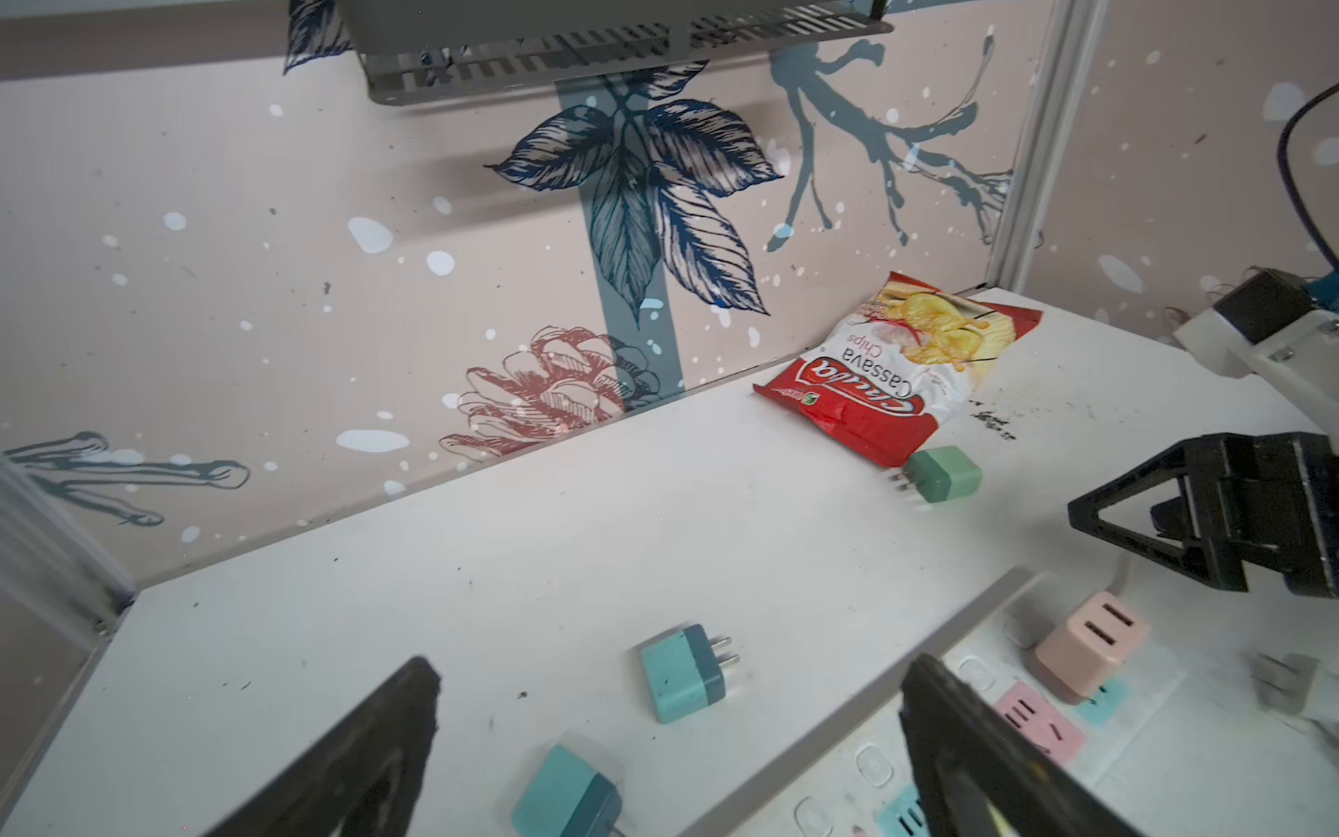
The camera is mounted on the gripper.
the depth at the pink adapter, in meters?
=> 0.238
Report the longest visible dimension of the pink adapter. Give it in meters.
=> 0.052
